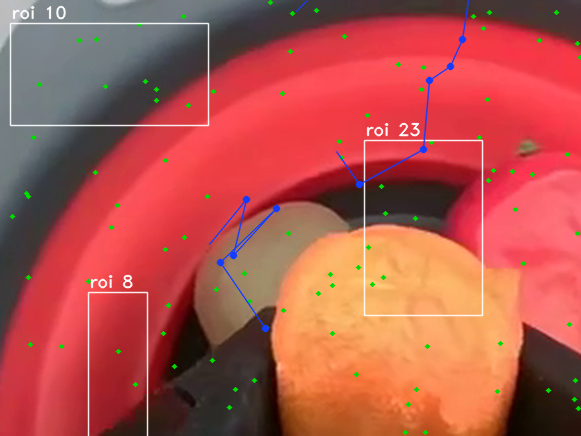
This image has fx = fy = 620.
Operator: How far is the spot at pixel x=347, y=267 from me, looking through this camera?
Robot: 85 millimeters.
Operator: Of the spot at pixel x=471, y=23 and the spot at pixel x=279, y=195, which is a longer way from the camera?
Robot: The spot at pixel x=279, y=195.
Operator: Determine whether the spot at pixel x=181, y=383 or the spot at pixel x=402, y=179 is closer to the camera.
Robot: The spot at pixel x=181, y=383.
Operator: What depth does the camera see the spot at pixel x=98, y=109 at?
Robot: 125 millimeters.
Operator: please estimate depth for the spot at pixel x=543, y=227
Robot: 130 millimeters.
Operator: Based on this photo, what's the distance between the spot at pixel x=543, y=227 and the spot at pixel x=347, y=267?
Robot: 66 millimeters.
